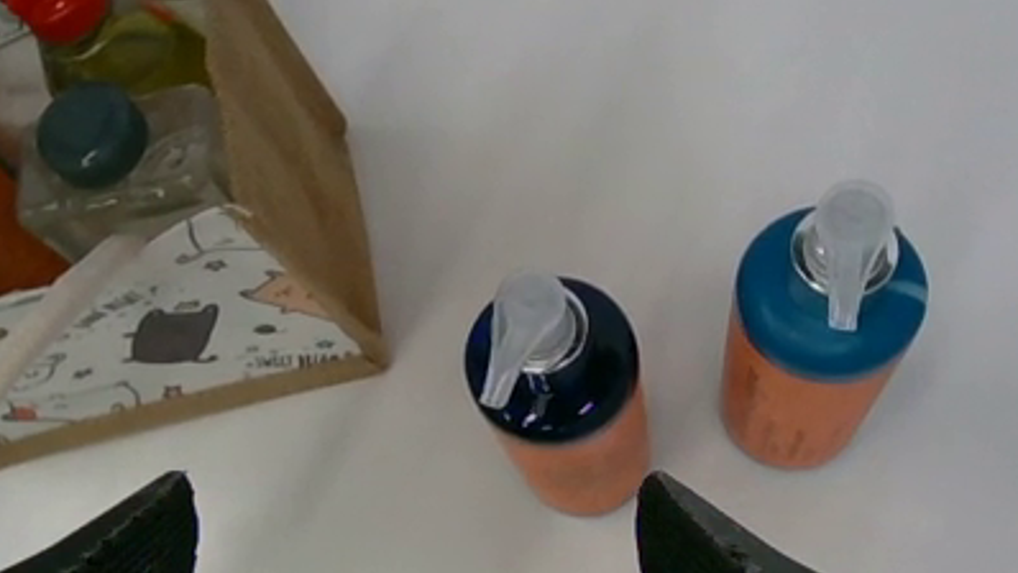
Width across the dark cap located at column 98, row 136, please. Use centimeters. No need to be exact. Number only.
4
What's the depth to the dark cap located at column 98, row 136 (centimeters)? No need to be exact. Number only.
33
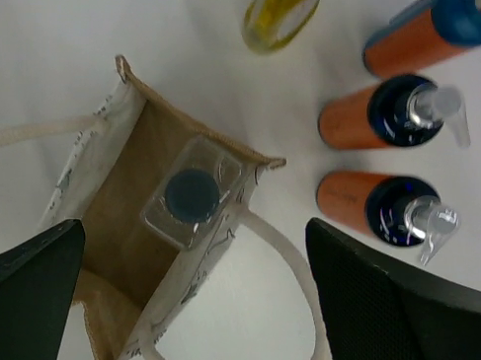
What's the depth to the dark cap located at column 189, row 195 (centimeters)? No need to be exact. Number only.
24
